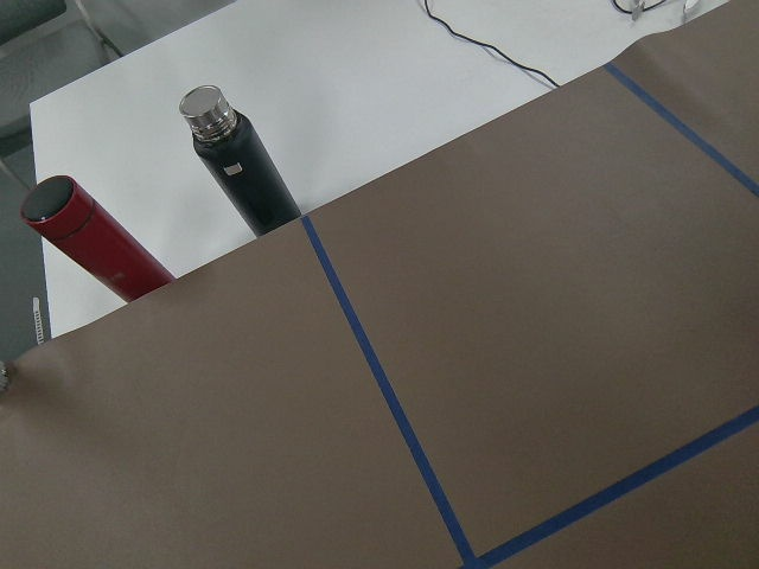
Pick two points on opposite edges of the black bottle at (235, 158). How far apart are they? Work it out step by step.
Physical span ≈ 6.4 cm
Edge pixels: (212, 172), (261, 144)
Span in the image = sqrt((261 - 212)^2 + (172 - 144)^2) = 56 px
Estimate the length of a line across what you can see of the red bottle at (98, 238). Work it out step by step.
Physical span ≈ 6.1 cm
Edge pixels: (76, 262), (115, 221)
Span in the image = sqrt((115 - 76)^2 + (262 - 221)^2) = 57 px
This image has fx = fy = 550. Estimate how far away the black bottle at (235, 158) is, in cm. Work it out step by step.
Distance = focal length * physical span / span in the image = 550 * 6.4 / 56 = 62.9 cm
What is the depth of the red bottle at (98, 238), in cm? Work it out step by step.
Distance = focal length * physical span / span in the image = 550 * 6.1 / 57 = 58.9 cm
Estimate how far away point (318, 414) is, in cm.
51.2
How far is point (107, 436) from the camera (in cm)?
54.9
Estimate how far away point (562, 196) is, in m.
0.572
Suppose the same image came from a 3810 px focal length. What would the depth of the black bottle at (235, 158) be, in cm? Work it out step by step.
Distance = focal length * physical span / span in the image = 3810 * 6.4 / 56 = 435.4 cm
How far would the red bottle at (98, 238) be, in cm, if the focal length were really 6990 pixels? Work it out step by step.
Distance = focal length * physical span / span in the image = 6990 * 6.1 / 57 = 748.1 cm
